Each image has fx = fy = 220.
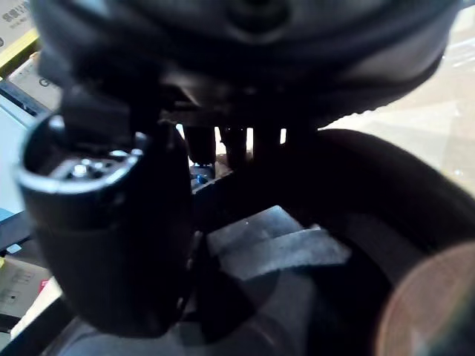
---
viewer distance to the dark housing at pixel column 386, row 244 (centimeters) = 8.0
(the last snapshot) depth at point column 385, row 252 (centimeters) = 7.9
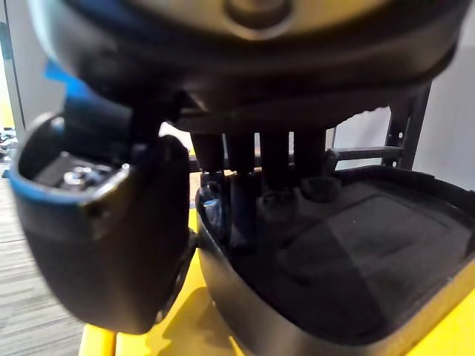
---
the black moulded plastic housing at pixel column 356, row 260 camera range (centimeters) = 12.4
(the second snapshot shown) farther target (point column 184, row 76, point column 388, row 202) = point column 388, row 202
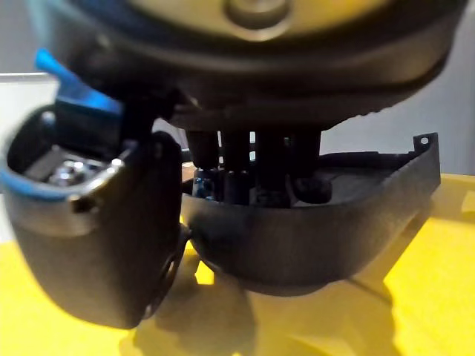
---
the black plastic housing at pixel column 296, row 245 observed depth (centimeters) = 9.1
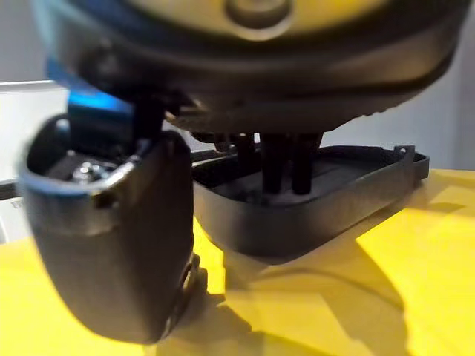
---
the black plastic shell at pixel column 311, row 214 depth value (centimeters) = 14.1
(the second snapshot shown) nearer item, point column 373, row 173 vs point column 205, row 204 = point column 205, row 204
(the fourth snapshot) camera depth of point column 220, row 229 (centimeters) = 15.5
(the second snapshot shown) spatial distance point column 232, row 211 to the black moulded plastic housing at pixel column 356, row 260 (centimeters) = 7.5
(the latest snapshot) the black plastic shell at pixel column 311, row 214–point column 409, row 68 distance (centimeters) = 10.0
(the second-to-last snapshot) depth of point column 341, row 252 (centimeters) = 9.4
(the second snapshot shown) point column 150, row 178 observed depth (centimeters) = 6.3
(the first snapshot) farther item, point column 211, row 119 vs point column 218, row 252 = point column 218, row 252
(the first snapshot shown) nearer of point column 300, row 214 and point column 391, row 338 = point column 391, row 338
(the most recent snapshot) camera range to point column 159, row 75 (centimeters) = 5.1
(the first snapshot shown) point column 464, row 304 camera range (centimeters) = 6.1
